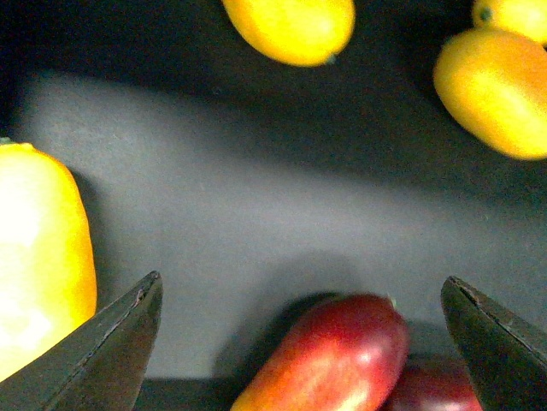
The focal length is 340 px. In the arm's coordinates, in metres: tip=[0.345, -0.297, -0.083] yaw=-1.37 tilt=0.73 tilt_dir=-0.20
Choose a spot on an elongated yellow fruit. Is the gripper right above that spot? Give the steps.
Elongated yellow fruit: pixel (38, 258)
Going straight down, the gripper lands at: (222, 269)
Error right in the picture: about -0.087 m
Error up in the picture: about 0.007 m
Picture right, in the arm's axes = (cos(yaw), sin(yaw)) = (cos(-1.37), sin(-1.37)) = (0.199, -0.980)
Picture up, in the arm's axes = (-sin(yaw), cos(yaw)) = (0.980, 0.199)
Move = error right * picture right + error up * picture up = -0.087 * (0.199, -0.980) + 0.007 * (0.980, 0.199) = (-0.010, 0.087) m
Target = tip + move = (0.345, -0.297) + (-0.010, 0.087) = (0.335, -0.210) m
Distance to move = sqrt((-0.010)^2 + 0.087^2) = 0.088 m
Lined up (within 0.02 m)? 0.088 >= 0.02, so no
